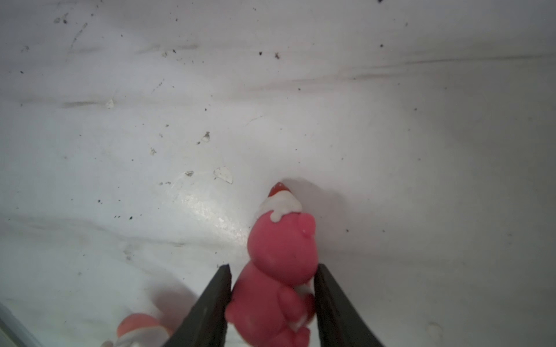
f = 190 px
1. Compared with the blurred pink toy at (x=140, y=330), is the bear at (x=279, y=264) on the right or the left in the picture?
right
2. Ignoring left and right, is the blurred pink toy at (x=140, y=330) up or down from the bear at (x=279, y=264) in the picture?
down
